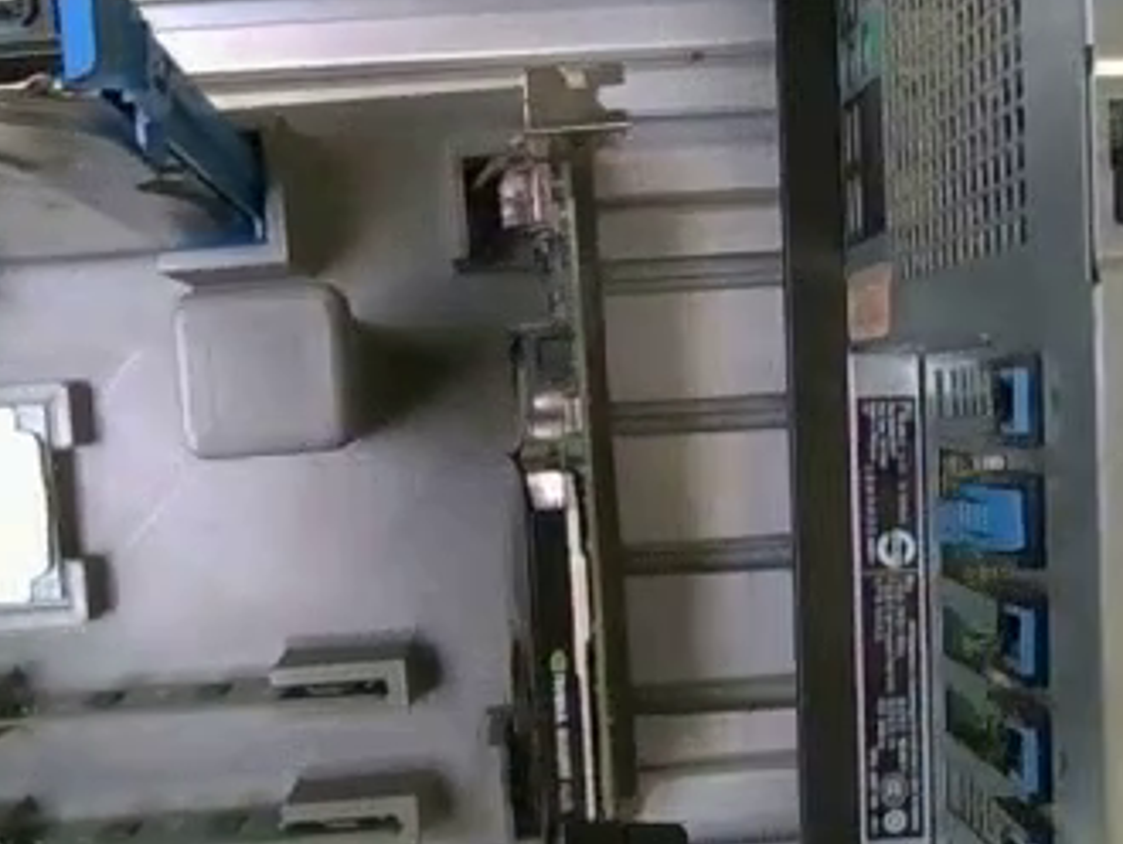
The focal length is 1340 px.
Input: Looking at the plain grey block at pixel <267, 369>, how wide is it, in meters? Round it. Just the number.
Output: 0.03
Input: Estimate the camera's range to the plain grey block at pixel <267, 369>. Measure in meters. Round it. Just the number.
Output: 0.23
